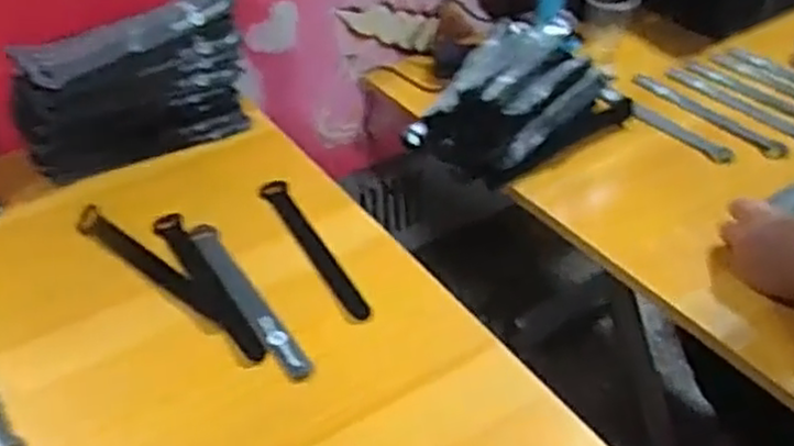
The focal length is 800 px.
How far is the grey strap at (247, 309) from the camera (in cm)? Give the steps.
Endpoints: (196, 227), (304, 378)
Real size ≈ 14.6 cm
Size in the image = √((304 − 196)² + (378 − 227)²) = 186 px
Distance = focal length × real size / size in the image = 800 × 14.6 / 186 = 62.8 cm
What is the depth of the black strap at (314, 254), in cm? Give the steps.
Endpoints: (267, 183), (368, 318)
Real size ≈ 14.2 cm
Size in the image = √((368 − 267)² + (318 − 183)²) = 169 px
Distance = focal length × real size / size in the image = 800 × 14.2 / 169 = 67.2 cm
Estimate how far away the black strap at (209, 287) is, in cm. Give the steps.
Endpoints: (161, 217), (255, 362)
Real size ≈ 13.9 cm
Size in the image = √((255 − 161)² + (362 − 217)²) = 173 px
Distance = focal length × real size / size in the image = 800 × 13.9 / 173 = 64.3 cm
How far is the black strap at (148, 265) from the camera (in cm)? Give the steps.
Endpoints: (81, 214), (220, 322)
Real size ≈ 14.4 cm
Size in the image = √((220 − 81)² + (322 − 214)²) = 176 px
Distance = focal length × real size / size in the image = 800 × 14.4 / 176 = 65.5 cm
